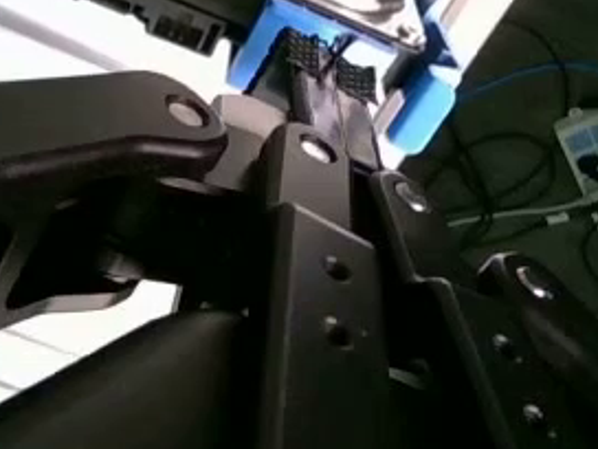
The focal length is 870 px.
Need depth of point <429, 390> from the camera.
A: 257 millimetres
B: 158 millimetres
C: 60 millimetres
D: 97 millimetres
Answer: D
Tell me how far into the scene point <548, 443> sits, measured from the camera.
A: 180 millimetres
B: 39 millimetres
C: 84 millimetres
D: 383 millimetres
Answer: C
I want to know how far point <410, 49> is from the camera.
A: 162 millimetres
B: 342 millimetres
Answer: A
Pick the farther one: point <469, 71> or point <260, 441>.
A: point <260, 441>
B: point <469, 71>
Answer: B
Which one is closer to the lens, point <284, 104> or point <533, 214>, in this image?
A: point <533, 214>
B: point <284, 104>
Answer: B
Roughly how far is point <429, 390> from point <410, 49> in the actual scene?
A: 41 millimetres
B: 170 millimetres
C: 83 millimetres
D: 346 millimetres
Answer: C
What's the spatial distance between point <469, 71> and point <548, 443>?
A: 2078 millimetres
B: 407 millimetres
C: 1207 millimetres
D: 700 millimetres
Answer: C
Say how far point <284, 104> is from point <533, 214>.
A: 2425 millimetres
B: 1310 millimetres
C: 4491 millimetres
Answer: B
